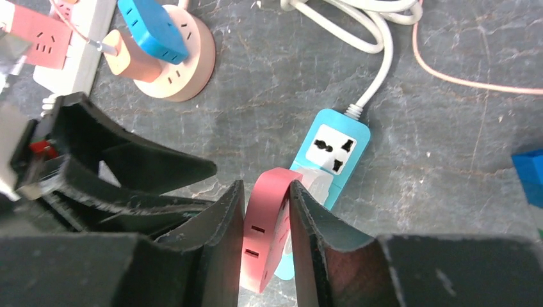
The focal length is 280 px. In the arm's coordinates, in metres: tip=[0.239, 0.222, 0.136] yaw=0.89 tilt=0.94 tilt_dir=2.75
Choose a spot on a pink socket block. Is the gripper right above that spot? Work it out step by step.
Pink socket block: pixel (266, 224)
Spot straight below the gripper: (267, 185)
Gap right in the picture ~ 0.006 m
Gap up in the picture ~ -0.017 m
Picture right, in the arm's axes = (cos(yaw), sin(yaw)) = (cos(0.89), sin(0.89)) = (0.629, 0.777)
Picture up, in the arm's axes = (-sin(yaw), cos(yaw)) = (-0.777, 0.629)
Move = gap right * picture right + gap up * picture up = 0.006 * (0.629, 0.777) + (-0.017) * (-0.777, 0.629) = (0.017, -0.006) m
Goal = tip + move = (0.239, 0.222) + (0.017, -0.006) = (0.256, 0.216) m
Length of the move = sqrt(0.017**2 + (-0.006)**2) = 0.018 m
Lined up (within 0.02 m)? 0.018 < 0.02, so yes
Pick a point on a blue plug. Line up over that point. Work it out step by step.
Blue plug: pixel (155, 32)
Spot straight below the gripper: (267, 185)
Gap right in the picture ~ -0.124 m
Gap up in the picture ~ 0.123 m
Picture right, in the arm's axes = (cos(yaw), sin(yaw)) = (cos(0.89), sin(0.89)) = (0.629, 0.777)
Picture up, in the arm's axes = (-sin(yaw), cos(yaw)) = (-0.777, 0.629)
Move = gap right * picture right + gap up * picture up = -0.124 * (0.629, 0.777) + 0.123 * (-0.777, 0.629) = (-0.174, -0.019) m
Goal = tip + move = (0.239, 0.222) + (-0.174, -0.019) = (0.065, 0.203) m
Length of the move = sqrt((-0.174)**2 + (-0.019)**2) = 0.175 m
Lined up to begin with (within 0.02 m)? 0.175 >= 0.02, so no
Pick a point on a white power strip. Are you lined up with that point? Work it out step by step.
White power strip: pixel (68, 80)
Spot straight below the gripper: (267, 185)
Gap right in the picture ~ -0.317 m
Gap up in the picture ~ 0.112 m
Picture right, in the arm's axes = (cos(yaw), sin(yaw)) = (cos(0.89), sin(0.89)) = (0.629, 0.777)
Picture up, in the arm's axes = (-sin(yaw), cos(yaw)) = (-0.777, 0.629)
Move = gap right * picture right + gap up * picture up = -0.317 * (0.629, 0.777) + 0.112 * (-0.777, 0.629) = (-0.286, -0.176) m
Goal = tip + move = (0.239, 0.222) + (-0.286, -0.176) = (-0.047, 0.046) m
Length of the move = sqrt((-0.286)**2 + (-0.176)**2) = 0.336 m
Lined up (within 0.02 m)? 0.336 >= 0.02, so no
